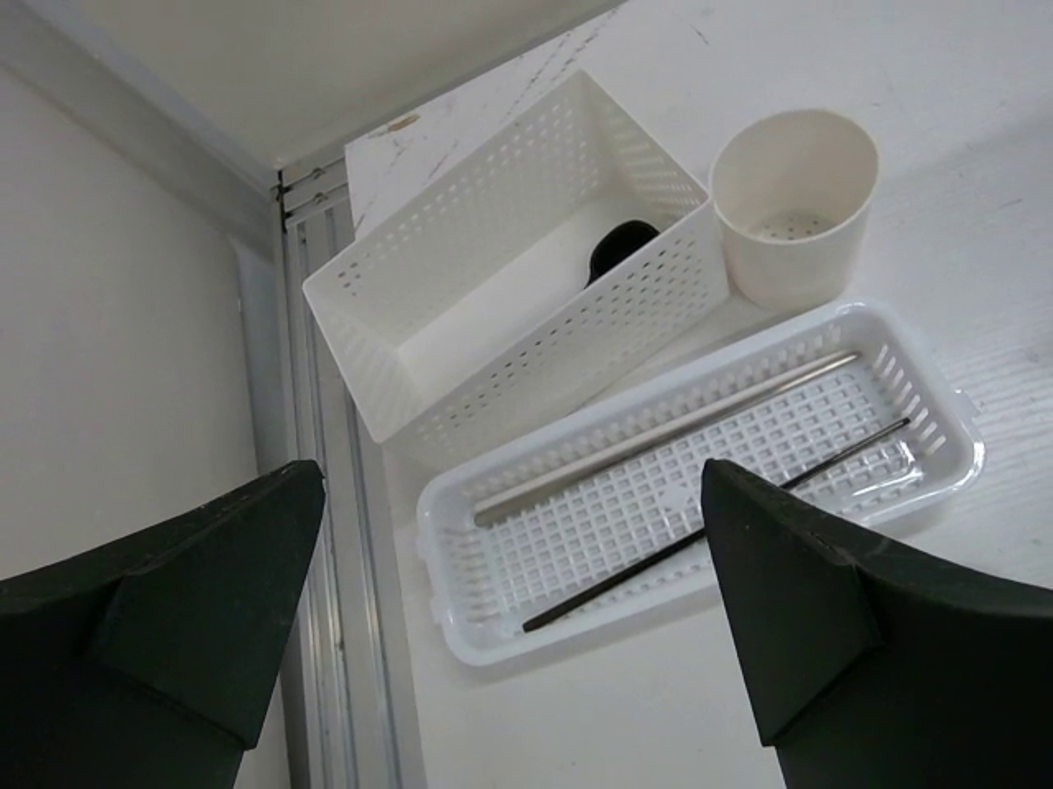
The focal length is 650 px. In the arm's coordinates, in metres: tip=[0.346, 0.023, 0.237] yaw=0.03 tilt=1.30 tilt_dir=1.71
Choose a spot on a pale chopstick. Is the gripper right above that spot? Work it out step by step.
Pale chopstick: at (658, 436)
Where the gripper would land: (670, 582)
Gap right in the image ≈ 0.000 m
Gap up in the image ≈ 0.080 m
Image right, in the arm's axes = (cos(yaw), sin(yaw)) = (cos(0.03), sin(0.03)) = (1.000, 0.030)
Image up, in the arm's axes = (-sin(yaw), cos(yaw)) = (-0.030, 1.000)
Move = gap right * image right + gap up * image up = 0.000 * (1.000, 0.030) + 0.080 * (-0.030, 1.000) = (-0.002, 0.080) m
New position = tip + move = (0.346, 0.023) + (-0.002, 0.080) = (0.344, 0.103) m
Length of the move = sqrt((-0.002)^2 + 0.080^2) = 0.080 m
Lined up (within 0.02 m)? 0.080 >= 0.02, so no
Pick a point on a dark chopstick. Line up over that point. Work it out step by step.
Dark chopstick: at (655, 559)
Where the gripper would land: (670, 582)
Gap right in the image ≈ -0.007 m
Gap up in the image ≈ 0.012 m
Image right, in the arm's axes = (cos(yaw), sin(yaw)) = (cos(0.03), sin(0.03)) = (1.000, 0.030)
Image up, in the arm's axes = (-sin(yaw), cos(yaw)) = (-0.030, 1.000)
Move = gap right * image right + gap up * image up = -0.007 * (1.000, 0.030) + 0.012 * (-0.030, 1.000) = (-0.007, 0.012) m
New position = tip + move = (0.346, 0.023) + (-0.007, 0.012) = (0.339, 0.035) m
Length of the move = sqrt((-0.007)^2 + 0.012^2) = 0.014 m
Lined up before moving (within 0.02 m)? 0.014 < 0.02, so yes
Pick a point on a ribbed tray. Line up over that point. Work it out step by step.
Ribbed tray: at (922, 387)
Where the gripper would land: (670, 582)
Gap right in the image ≈ 0.129 m
Gap up in the image ≈ 0.078 m
Image right, in the arm's axes = (cos(yaw), sin(yaw)) = (cos(0.03), sin(0.03)) = (1.000, 0.030)
Image up, in the arm's axes = (-sin(yaw), cos(yaw)) = (-0.030, 1.000)
Move = gap right * image right + gap up * image up = 0.129 * (1.000, 0.030) + 0.078 * (-0.030, 1.000) = (0.127, 0.082) m
New position = tip + move = (0.346, 0.023) + (0.127, 0.082) = (0.473, 0.105) m
Length of the move = sqrt(0.127^2 + 0.082^2) = 0.151 m
Lined up before moving (within 0.02 m)? 0.151 >= 0.02, so no
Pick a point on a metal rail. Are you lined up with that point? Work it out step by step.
Metal rail: at (341, 599)
Where the gripper would land: (670, 582)
Gap right in the image ≈ -0.221 m
Gap up in the image ≈ 0.002 m
Image right, in the arm's axes = (cos(yaw), sin(yaw)) = (cos(0.03), sin(0.03)) = (1.000, 0.030)
Image up, in the arm's axes = (-sin(yaw), cos(yaw)) = (-0.030, 1.000)
Move = gap right * image right + gap up * image up = -0.221 * (1.000, 0.030) + 0.002 * (-0.030, 1.000) = (-0.221, -0.005) m
New position = tip + move = (0.346, 0.023) + (-0.221, -0.005) = (0.125, 0.018) m
Length of the move = sqrt((-0.221)^2 + (-0.005)^2) = 0.221 m
Lined up (within 0.02 m)? 0.221 >= 0.02, so no
